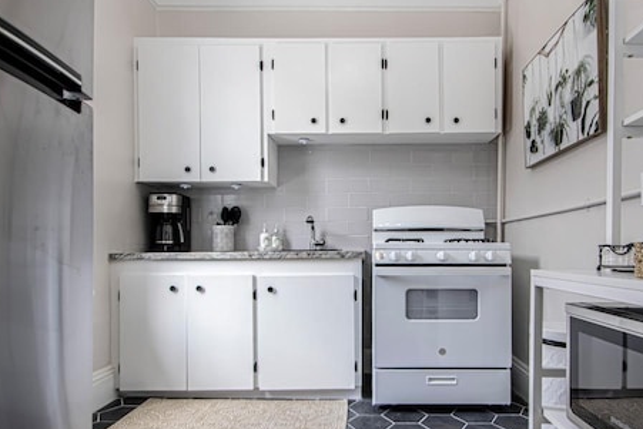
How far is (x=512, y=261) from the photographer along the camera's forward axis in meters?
2.45

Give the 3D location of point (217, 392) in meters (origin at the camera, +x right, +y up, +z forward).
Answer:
(-0.61, -1.07, 2.31)

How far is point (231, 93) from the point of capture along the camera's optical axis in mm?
2695

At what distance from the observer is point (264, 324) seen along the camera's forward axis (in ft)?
7.49

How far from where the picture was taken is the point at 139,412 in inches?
84.5

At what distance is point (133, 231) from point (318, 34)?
1883 millimetres

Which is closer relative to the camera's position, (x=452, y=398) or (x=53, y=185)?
(x=53, y=185)

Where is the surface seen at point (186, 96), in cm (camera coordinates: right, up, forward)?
(-86, 75, 272)

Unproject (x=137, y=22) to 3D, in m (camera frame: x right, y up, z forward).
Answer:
(-1.20, 1.26, 2.86)

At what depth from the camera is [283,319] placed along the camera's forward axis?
2277 mm

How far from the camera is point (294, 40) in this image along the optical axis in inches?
105

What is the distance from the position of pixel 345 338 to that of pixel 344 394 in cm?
34

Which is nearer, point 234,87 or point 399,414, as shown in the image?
point 399,414

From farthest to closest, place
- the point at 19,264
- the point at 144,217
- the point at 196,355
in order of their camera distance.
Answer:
1. the point at 144,217
2. the point at 196,355
3. the point at 19,264

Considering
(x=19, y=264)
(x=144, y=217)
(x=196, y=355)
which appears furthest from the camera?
(x=144, y=217)

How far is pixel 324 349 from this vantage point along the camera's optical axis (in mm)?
2239

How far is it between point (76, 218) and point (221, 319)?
162cm

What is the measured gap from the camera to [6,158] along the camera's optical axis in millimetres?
666

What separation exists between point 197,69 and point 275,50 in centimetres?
52

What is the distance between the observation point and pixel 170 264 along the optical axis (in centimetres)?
240

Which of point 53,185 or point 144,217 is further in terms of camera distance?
point 144,217

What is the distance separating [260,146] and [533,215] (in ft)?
5.71

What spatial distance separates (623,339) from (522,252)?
1.74m
